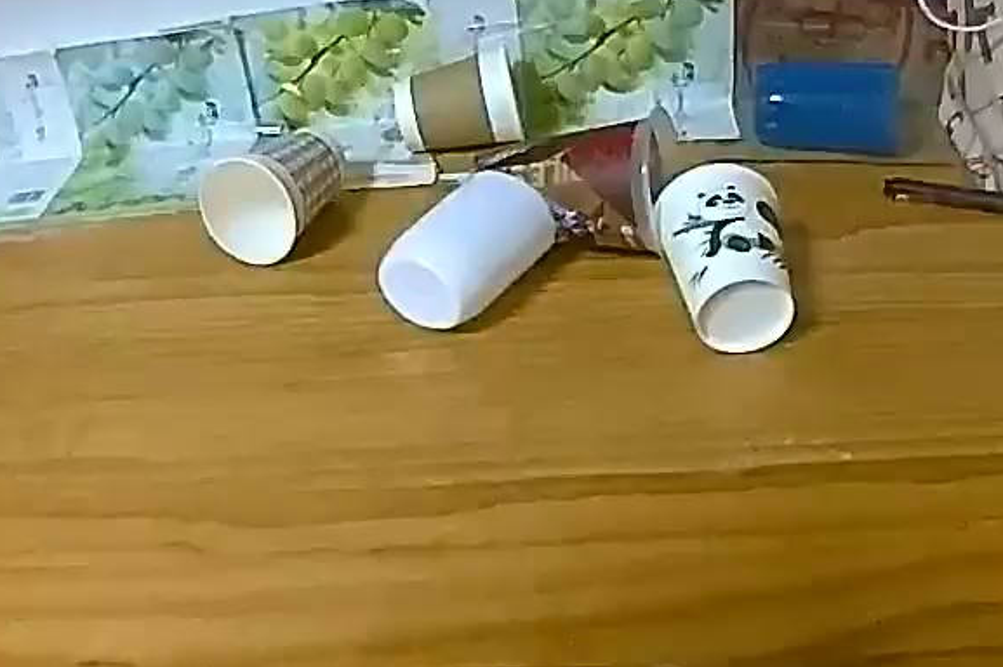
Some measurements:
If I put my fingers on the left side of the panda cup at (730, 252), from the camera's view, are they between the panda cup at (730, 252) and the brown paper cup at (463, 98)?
yes

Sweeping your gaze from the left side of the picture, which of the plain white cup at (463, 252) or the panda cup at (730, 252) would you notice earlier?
the plain white cup

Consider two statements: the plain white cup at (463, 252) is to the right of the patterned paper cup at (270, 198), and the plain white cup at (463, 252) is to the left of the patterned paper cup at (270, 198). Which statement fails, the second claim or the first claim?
the second claim

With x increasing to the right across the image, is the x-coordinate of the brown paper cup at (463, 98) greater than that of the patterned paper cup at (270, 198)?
yes

